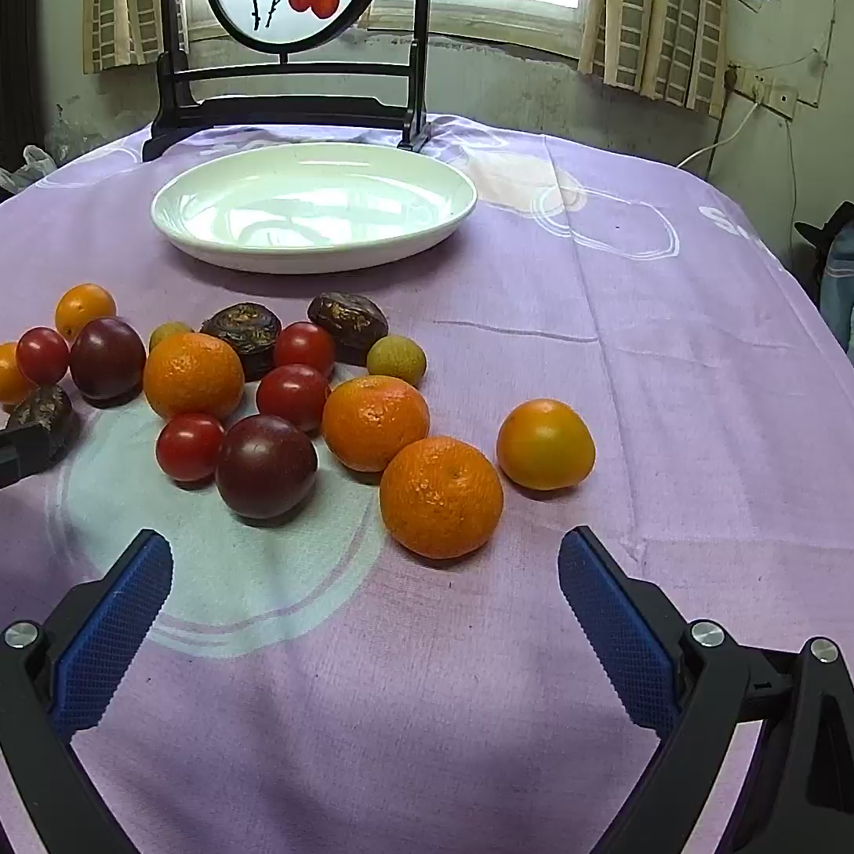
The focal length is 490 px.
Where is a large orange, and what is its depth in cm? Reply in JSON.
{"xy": [440, 491], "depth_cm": 15.5}
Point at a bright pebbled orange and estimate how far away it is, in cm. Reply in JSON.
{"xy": [191, 370], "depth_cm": 19.2}
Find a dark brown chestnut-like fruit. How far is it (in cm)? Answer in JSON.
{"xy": [266, 466], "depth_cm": 16.4}
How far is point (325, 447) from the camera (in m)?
0.208
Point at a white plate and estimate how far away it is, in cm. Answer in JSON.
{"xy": [305, 208], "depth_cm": 37.7}
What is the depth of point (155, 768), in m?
0.108
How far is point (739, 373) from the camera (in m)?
0.244
